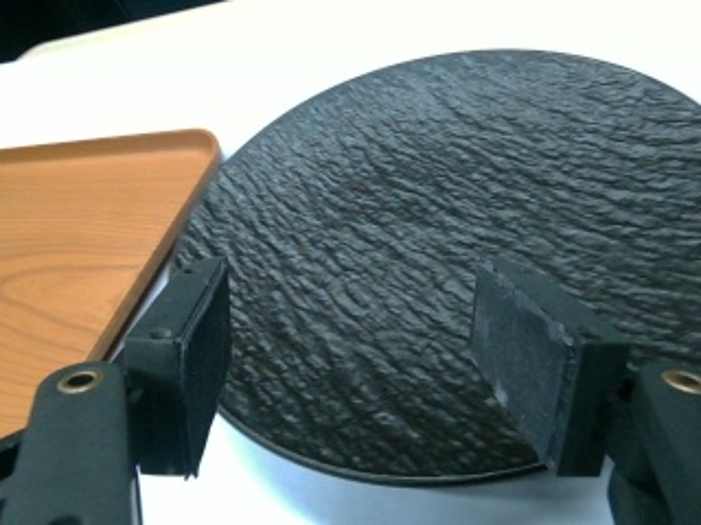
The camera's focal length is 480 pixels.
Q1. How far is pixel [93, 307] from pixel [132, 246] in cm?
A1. 4.0 cm

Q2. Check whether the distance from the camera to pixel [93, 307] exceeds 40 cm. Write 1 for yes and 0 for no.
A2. 0

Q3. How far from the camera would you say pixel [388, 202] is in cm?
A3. 20.5 cm

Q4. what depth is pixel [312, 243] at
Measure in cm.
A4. 19.9 cm

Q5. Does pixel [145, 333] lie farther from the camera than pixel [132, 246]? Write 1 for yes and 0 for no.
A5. 0

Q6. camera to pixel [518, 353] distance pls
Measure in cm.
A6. 8.5 cm

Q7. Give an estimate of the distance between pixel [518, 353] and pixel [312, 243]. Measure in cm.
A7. 12.4 cm

